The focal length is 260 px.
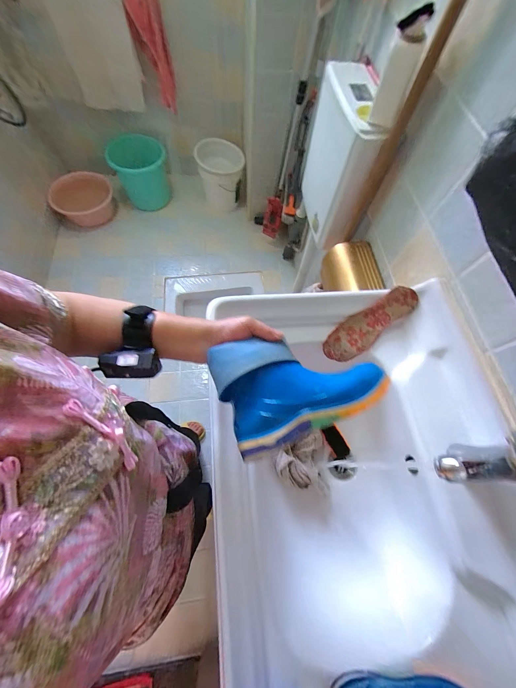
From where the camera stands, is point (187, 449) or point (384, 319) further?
point (384, 319)

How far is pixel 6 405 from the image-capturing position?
16.8 cm

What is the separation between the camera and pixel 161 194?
1.687 m

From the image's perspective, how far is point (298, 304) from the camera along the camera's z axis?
0.514 metres

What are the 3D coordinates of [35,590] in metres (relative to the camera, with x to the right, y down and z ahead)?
(-0.126, 0.139, 0.145)

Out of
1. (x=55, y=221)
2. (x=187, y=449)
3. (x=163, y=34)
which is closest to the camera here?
(x=187, y=449)

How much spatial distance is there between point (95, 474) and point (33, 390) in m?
0.074

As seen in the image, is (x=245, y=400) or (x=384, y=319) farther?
(x=384, y=319)

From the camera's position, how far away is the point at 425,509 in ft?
1.443

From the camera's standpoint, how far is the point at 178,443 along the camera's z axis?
429 mm

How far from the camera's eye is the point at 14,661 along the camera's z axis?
13.0 centimetres

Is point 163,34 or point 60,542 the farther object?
point 163,34

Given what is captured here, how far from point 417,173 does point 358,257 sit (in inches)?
8.83

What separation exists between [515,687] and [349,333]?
1.900 ft

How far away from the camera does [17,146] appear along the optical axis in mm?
1131

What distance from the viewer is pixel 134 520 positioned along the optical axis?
222 millimetres

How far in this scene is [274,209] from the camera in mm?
1359

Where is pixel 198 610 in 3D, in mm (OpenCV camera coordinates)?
(-212, 955, 916)

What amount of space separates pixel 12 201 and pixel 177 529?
1.717 m

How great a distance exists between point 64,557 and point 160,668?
123.4cm

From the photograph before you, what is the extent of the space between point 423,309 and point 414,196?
29.3 cm

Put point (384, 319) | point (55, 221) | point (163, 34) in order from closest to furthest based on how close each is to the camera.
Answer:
1. point (384, 319)
2. point (163, 34)
3. point (55, 221)

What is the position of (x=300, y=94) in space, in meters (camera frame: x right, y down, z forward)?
(0.159, -0.940, 0.965)
